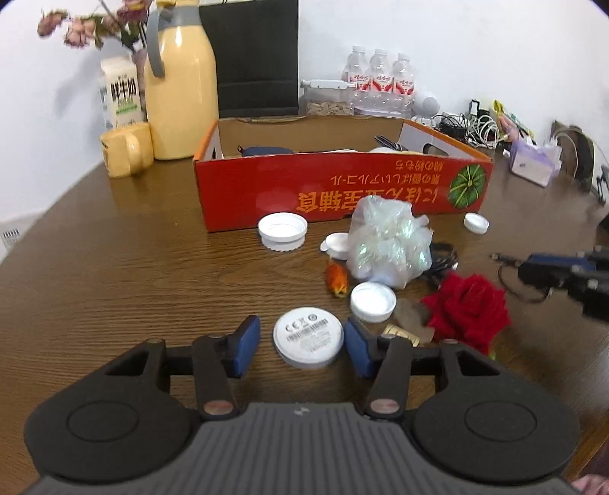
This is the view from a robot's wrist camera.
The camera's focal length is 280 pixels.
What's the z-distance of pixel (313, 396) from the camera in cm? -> 13.5 centimeters
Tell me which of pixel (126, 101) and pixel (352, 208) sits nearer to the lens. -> Pixel (352, 208)
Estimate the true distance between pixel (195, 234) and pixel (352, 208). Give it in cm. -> 15.1 centimeters
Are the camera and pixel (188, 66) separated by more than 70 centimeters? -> No
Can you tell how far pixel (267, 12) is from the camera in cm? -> 42.6 centimeters
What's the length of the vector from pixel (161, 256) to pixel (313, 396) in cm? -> 17.4 centimeters
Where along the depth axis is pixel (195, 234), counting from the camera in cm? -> 25.5 centimeters
